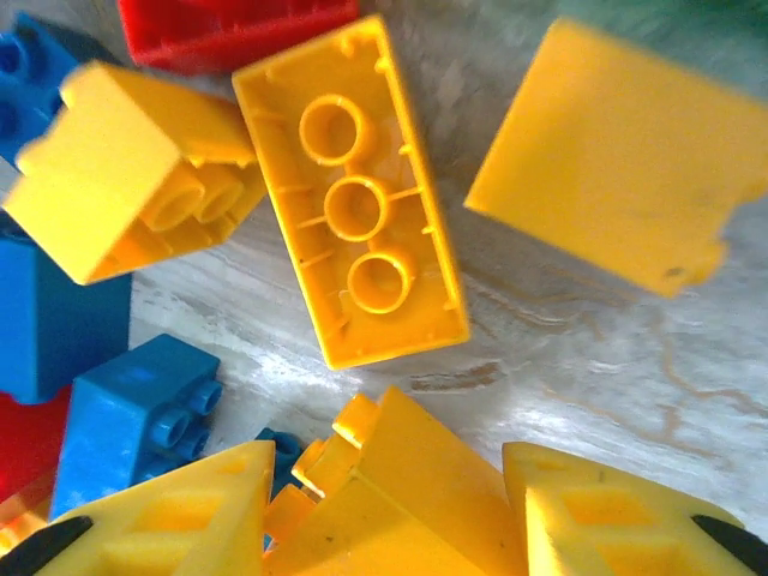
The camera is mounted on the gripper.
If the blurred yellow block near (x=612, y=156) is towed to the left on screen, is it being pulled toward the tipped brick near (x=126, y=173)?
yes

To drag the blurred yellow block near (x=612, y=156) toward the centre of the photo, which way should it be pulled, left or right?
left

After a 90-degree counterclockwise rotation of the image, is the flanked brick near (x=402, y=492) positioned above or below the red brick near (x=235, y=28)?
above

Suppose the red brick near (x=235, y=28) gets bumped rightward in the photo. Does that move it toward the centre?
yes

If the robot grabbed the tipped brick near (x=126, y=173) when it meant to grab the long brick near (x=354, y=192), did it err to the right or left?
left

